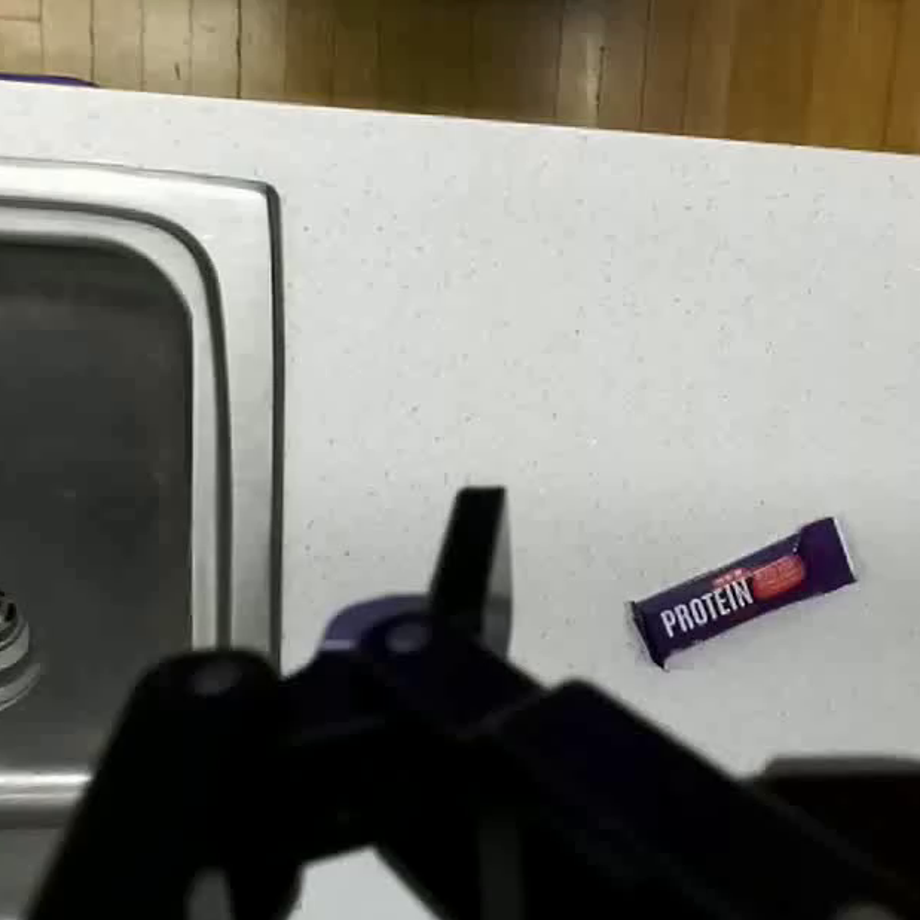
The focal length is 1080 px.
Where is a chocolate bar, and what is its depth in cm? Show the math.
Position in the image: (788, 571)
Endpoints: (641, 637), (845, 546)
Size in pixels = √((845 - 641)² + (637 - 546)²) = 223 px
Actual size ≈ 13.9 cm
Distance from the camera = focal length × actual size / size in pixels = 1080 × 13.9 / 223 = 67.3 cm
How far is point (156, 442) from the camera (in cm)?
73.6
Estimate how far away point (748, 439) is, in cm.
66.8
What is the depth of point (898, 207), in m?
0.653
